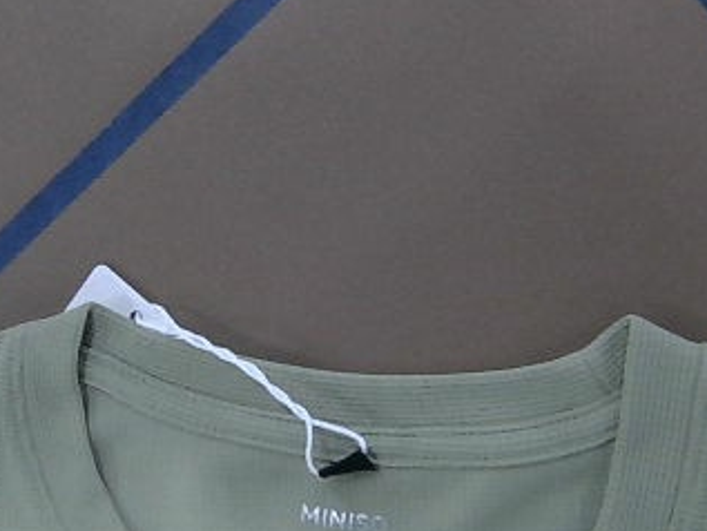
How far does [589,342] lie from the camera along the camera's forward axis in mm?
293

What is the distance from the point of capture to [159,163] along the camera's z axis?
1.029ft

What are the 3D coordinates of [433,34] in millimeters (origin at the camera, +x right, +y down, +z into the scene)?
(23, -67, 299)

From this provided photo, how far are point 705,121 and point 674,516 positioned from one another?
109mm

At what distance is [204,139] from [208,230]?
1.10 inches

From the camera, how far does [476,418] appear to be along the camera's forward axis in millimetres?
297

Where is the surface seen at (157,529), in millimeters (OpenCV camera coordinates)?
(-60, 81, 312)

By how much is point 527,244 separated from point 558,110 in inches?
1.52

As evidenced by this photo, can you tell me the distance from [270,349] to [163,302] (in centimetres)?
3.6

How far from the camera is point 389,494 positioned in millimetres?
300

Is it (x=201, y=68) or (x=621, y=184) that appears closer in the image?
(x=621, y=184)

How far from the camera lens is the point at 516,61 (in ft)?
0.968

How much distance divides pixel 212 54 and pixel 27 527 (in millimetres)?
158

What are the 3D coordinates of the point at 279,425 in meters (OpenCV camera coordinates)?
(-0.022, 0.047, 0.304)

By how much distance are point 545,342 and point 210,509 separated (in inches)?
4.37

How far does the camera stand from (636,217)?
0.950ft

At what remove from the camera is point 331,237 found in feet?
1.001

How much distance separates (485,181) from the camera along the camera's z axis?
11.70 inches

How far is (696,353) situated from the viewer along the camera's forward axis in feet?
0.934

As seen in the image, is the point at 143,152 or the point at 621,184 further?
the point at 143,152
